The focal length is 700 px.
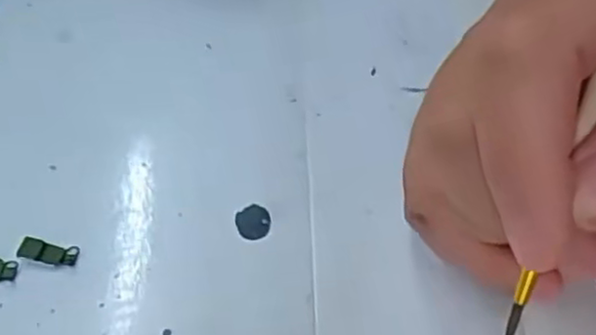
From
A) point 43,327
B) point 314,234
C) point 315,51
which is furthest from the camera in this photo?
point 315,51

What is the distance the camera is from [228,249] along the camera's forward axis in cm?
19.3

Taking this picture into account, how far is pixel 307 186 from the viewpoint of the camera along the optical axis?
21.0 cm

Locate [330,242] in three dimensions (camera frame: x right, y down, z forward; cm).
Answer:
(0.9, 2.1, 19.8)

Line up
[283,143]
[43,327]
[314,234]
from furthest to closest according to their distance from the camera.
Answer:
[283,143] → [314,234] → [43,327]

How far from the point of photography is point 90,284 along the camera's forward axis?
18.2 centimetres

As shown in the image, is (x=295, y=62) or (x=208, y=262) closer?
(x=208, y=262)

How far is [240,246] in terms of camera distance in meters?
0.194

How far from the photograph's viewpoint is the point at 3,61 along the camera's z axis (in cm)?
23.0

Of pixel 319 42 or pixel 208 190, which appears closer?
pixel 208 190

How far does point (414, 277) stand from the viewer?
192mm

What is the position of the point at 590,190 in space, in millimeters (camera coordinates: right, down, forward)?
(58, 5, 139)

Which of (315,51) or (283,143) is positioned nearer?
(283,143)

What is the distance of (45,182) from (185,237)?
0.045 m

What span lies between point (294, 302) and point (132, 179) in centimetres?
6.1

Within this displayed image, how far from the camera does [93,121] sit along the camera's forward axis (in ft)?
0.713

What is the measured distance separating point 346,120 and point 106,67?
82 millimetres

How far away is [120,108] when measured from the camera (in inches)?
8.75

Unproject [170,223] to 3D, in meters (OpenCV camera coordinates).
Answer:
(-0.036, 0.016, 0.196)

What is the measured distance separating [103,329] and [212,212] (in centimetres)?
4.5

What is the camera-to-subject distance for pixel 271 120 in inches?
8.90

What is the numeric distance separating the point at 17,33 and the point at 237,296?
0.412 feet

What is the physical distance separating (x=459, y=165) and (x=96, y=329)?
0.321 ft
